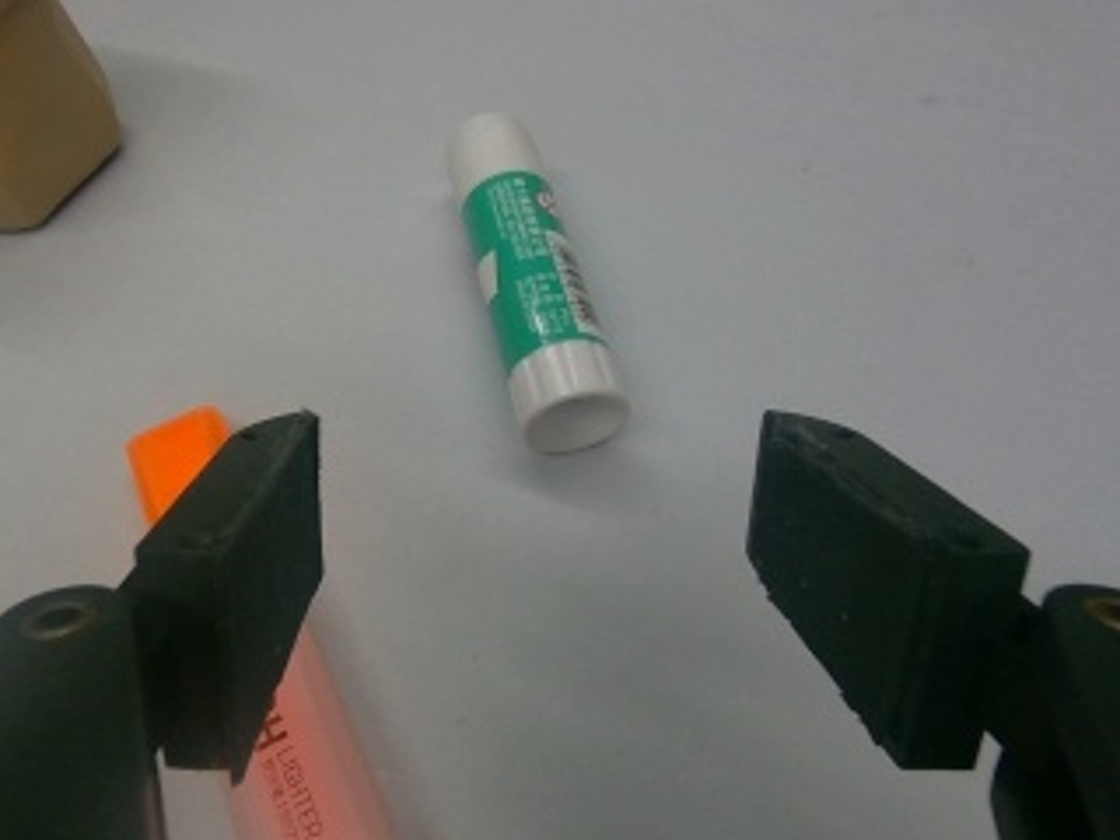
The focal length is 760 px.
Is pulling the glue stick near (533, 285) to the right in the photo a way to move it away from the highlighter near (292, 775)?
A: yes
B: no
A
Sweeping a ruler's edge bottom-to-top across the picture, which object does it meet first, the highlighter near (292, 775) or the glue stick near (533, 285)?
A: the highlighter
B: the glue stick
A
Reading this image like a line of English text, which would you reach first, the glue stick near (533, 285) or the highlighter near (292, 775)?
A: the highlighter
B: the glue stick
A
